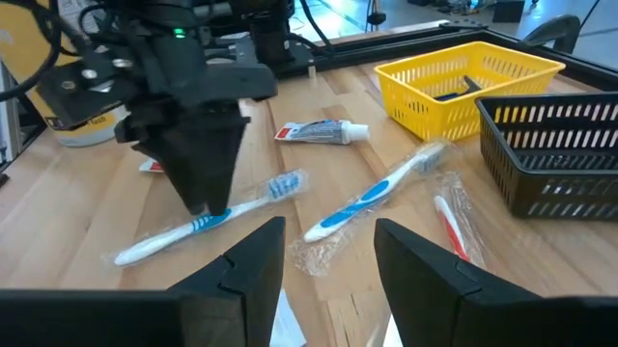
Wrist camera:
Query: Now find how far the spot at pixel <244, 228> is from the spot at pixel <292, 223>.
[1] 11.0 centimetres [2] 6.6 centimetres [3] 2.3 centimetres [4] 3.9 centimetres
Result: [4]
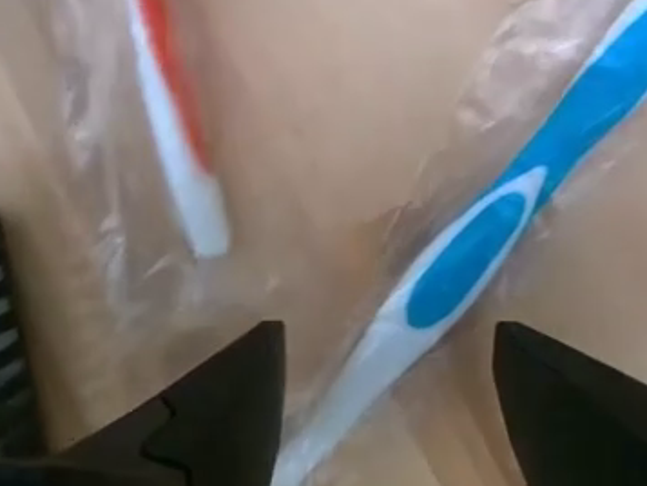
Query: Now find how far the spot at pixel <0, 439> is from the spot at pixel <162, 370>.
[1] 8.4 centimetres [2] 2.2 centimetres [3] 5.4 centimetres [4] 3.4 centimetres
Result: [4]
